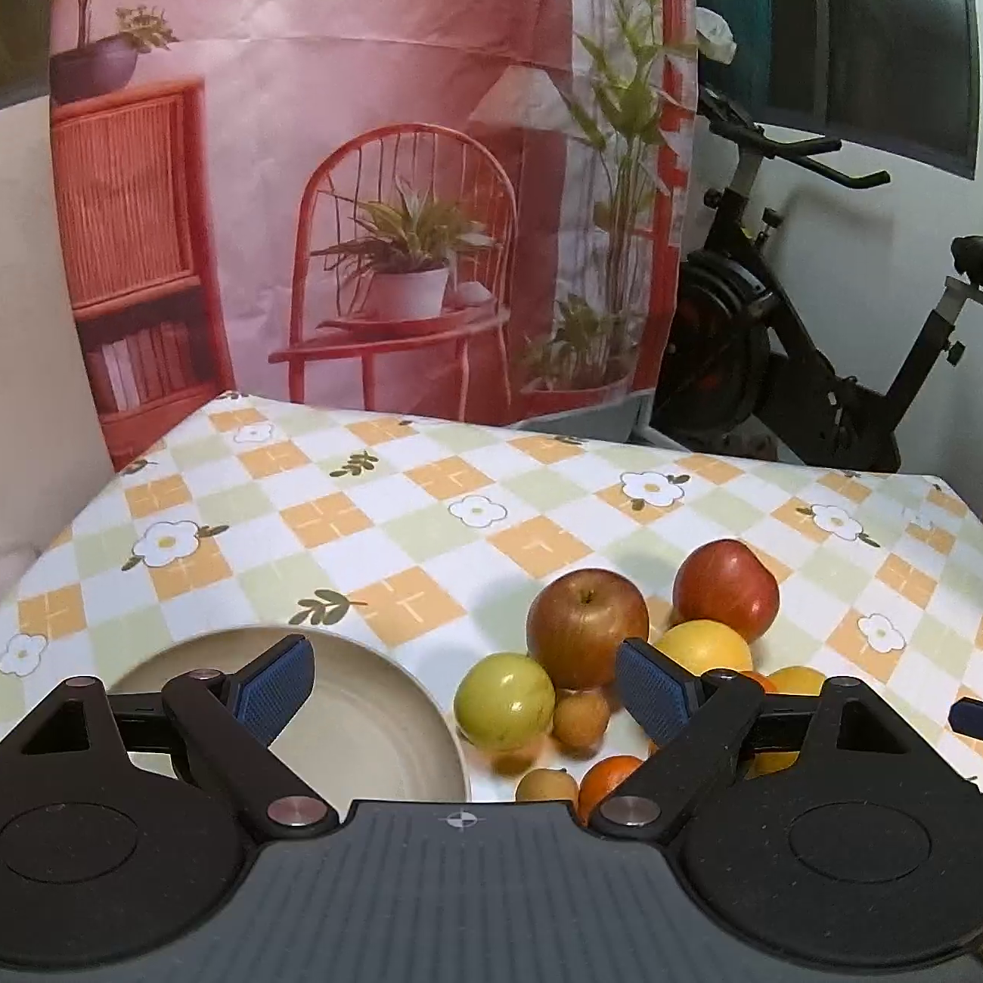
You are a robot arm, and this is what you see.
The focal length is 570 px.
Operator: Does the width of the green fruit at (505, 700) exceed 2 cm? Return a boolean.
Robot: True
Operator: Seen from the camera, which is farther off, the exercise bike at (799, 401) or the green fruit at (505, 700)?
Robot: The exercise bike.
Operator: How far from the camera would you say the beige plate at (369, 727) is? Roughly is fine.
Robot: 26 cm.
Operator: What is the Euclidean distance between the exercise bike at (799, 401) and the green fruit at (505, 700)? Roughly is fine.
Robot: 124 cm.
